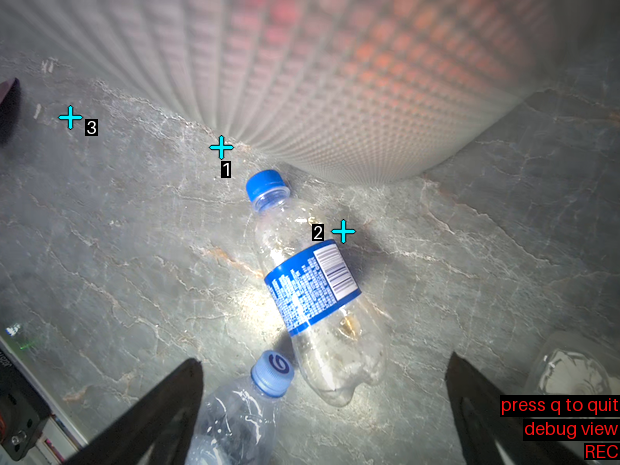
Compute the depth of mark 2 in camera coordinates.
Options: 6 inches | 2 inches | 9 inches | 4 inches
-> 9 inches
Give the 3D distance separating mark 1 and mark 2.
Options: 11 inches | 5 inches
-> 5 inches
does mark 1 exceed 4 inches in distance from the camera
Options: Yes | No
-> Yes
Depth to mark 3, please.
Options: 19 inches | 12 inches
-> 12 inches
